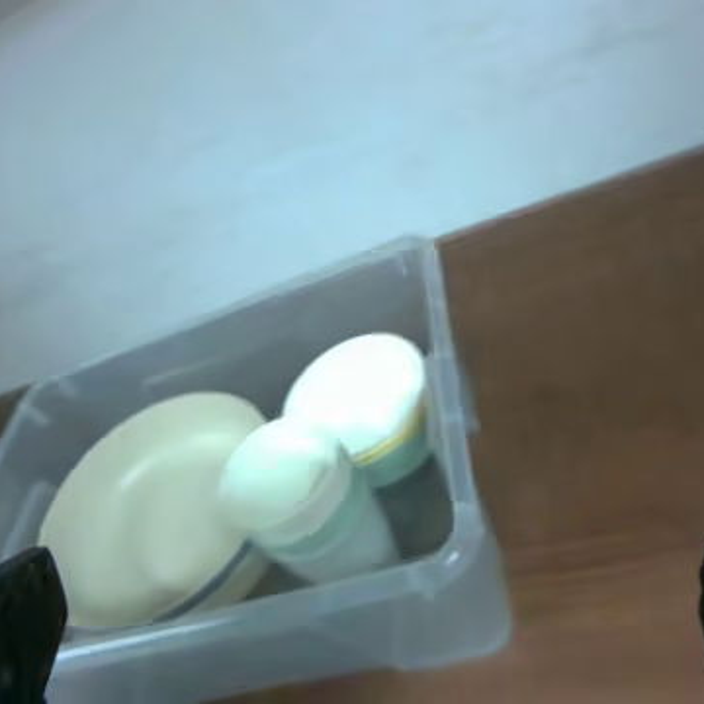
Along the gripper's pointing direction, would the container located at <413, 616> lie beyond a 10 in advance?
No.
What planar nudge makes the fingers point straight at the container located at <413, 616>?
Right: 1.0 in / down: 8.9 in.
